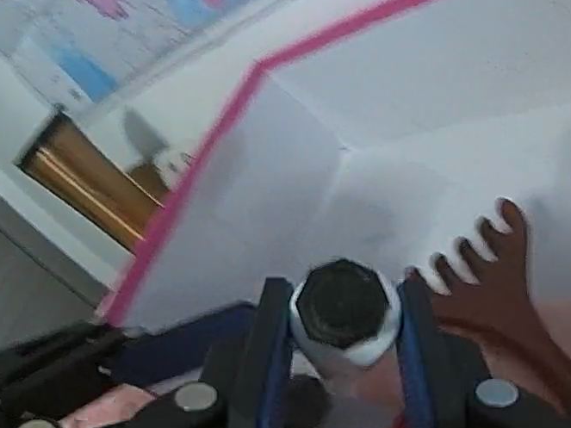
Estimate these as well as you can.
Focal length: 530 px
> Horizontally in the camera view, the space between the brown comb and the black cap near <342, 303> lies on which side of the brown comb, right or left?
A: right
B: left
B
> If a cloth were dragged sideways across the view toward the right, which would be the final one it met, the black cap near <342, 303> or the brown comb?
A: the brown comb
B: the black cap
A
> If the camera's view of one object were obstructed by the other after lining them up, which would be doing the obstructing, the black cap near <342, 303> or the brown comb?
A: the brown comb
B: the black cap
B
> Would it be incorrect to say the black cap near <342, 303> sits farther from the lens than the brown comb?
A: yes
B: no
A
